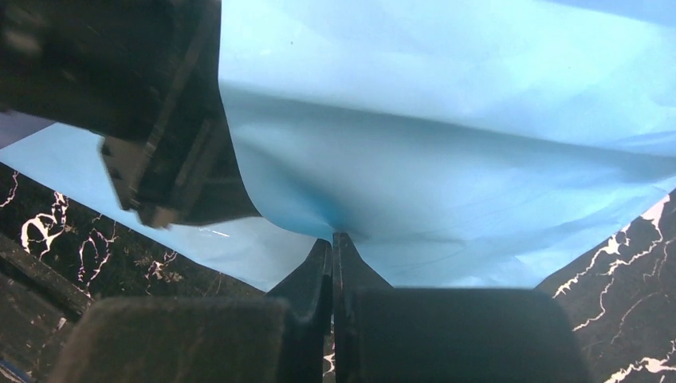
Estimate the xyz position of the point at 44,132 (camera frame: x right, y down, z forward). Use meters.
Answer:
(-0.197, -0.042, 0.229)

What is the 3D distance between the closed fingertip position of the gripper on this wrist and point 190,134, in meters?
0.065

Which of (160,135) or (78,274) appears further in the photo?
(78,274)

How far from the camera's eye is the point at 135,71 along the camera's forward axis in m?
0.104

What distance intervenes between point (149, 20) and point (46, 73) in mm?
32

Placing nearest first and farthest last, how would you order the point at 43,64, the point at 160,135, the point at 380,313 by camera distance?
1. the point at 380,313
2. the point at 43,64
3. the point at 160,135

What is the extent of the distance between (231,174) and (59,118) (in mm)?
62

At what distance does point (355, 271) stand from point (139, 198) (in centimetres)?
7.8

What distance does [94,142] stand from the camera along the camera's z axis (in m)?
0.227

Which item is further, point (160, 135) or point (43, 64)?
point (160, 135)

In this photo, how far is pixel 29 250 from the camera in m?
0.257

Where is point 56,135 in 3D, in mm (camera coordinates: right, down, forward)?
(-189, -40, 229)

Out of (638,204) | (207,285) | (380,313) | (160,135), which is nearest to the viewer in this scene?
(380,313)

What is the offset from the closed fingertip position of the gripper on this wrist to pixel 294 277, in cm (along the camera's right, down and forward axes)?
(-0.4, 0.5, -5.6)

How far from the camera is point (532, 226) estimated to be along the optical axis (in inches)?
7.17

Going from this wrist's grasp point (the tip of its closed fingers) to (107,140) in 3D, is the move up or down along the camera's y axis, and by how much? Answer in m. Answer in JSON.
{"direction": "up", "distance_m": 0.039}

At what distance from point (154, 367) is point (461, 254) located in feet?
0.600

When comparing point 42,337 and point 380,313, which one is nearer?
point 380,313

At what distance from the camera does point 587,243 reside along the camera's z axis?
0.200m

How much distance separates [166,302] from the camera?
0.110ft

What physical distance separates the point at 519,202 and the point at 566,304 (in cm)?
9.6

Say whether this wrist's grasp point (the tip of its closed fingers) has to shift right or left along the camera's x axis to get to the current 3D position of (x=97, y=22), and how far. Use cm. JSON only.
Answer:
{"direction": "left", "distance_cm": 5.8}

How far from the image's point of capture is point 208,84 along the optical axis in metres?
0.117

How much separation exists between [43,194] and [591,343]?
390mm

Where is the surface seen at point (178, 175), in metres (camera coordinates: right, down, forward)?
(-0.059, -0.007, 0.126)

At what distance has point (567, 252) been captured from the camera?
20.3cm

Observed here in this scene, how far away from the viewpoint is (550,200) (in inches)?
6.85
